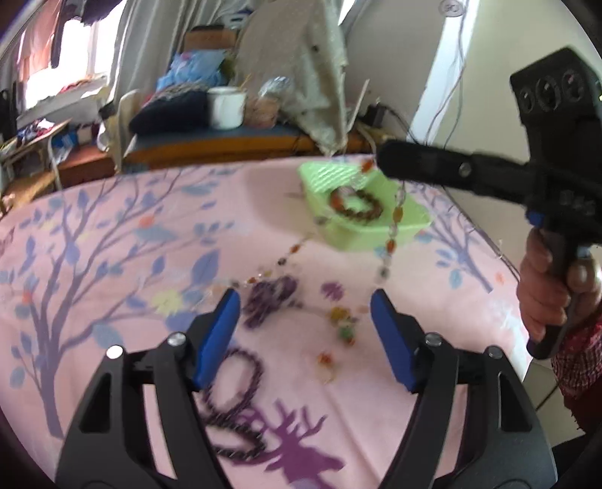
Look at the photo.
Distance of the point at (305, 107) relative to the point at (247, 256)? Report lengths in metres. 0.386
Which one is more distant from the lens: the point at (395, 254) or the point at (305, 107)? point at (305, 107)
what's the real distance the point at (395, 254) to the point at (130, 205)
Report lengths in metres. 0.406
How far does the camera sit from the point at (148, 161)? Report lengths in metres. 0.359
please estimate depth for the point at (422, 418)
Report lengths in metres. 0.041
Along the camera's depth axis, how much farther is the point at (247, 256) than the point at (271, 415)? Report lengths in metres. 0.118
What's the 3D distance the point at (148, 161) to the point at (271, 415)? Report lengths in metres. 0.456
What's the distance to the point at (130, 205) from the camera position? Report lengths in metres. 0.280
